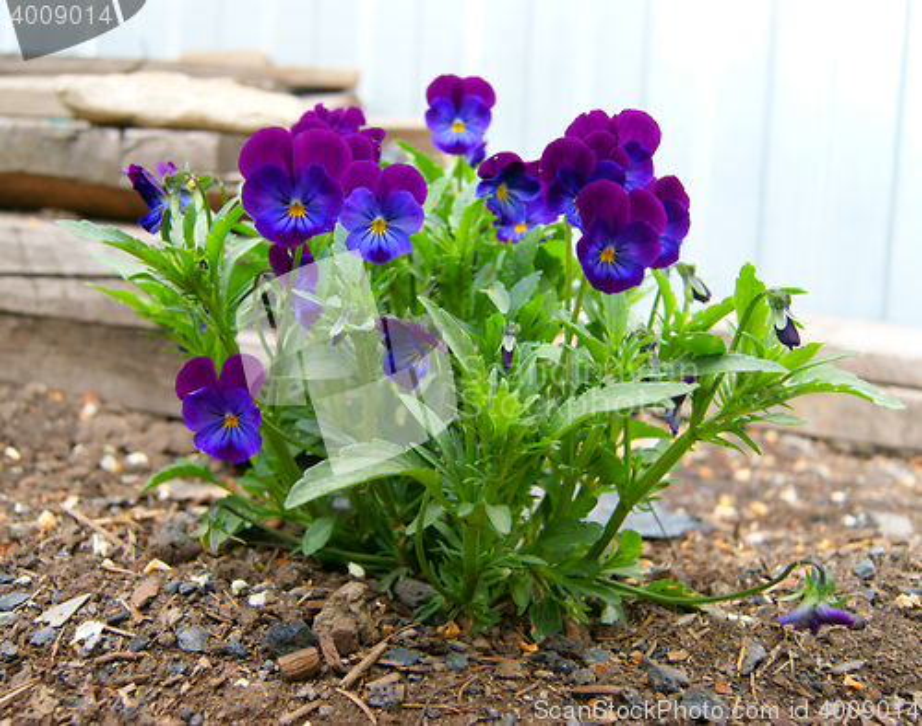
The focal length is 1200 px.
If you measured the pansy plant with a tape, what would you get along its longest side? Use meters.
0.27 meters
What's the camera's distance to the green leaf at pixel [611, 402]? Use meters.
0.34 meters
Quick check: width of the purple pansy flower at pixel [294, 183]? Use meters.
0.03 meters
